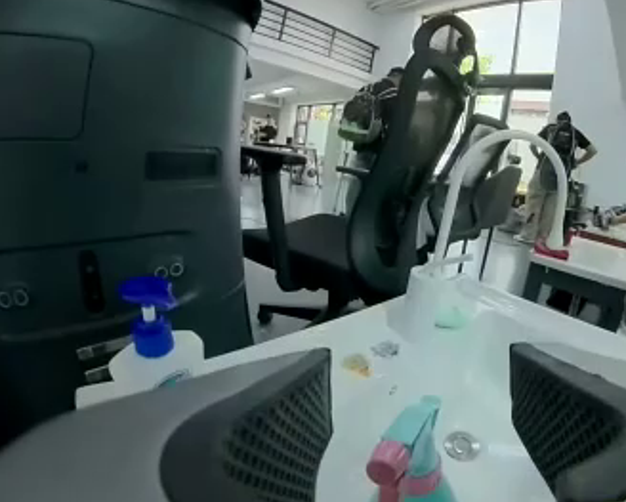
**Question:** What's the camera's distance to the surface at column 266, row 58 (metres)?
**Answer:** The depth is 4.695 metres.

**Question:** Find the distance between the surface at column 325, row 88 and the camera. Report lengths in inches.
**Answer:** The camera is 217.9 inches from the surface at column 325, row 88.

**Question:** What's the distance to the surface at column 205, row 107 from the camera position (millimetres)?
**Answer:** Roughly 423 millimetres.

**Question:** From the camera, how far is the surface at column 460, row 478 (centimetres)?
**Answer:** The depth is 33.7 centimetres.

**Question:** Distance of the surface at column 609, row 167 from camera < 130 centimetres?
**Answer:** Nope

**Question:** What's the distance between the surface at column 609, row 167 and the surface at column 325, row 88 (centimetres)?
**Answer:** Looks like 545.9 centimetres.

